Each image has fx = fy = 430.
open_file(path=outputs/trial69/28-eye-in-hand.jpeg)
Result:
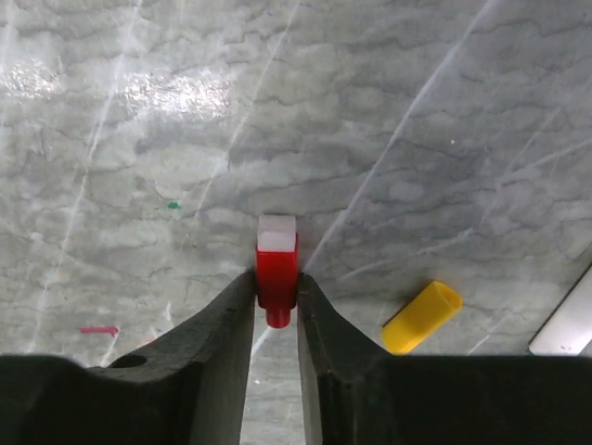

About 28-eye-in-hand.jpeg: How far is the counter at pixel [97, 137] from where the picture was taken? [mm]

123 mm.

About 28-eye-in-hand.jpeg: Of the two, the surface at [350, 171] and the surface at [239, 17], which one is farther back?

The surface at [350, 171].

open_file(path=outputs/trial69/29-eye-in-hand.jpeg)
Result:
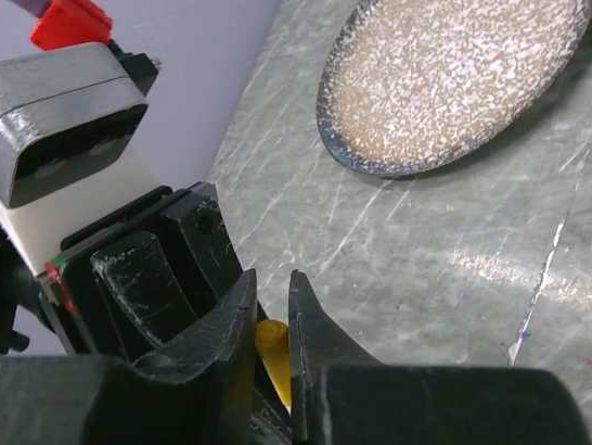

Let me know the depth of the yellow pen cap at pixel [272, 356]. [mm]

132 mm.

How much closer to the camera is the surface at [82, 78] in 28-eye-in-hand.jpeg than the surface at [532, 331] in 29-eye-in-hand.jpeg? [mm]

169 mm.

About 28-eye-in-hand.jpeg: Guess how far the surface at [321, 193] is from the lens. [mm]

131 mm.

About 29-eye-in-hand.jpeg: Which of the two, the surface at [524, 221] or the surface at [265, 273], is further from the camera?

The surface at [265, 273].

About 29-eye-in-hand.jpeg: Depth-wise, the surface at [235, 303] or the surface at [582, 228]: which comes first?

The surface at [235, 303].

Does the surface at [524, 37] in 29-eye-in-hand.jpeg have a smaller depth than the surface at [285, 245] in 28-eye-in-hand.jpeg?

No.

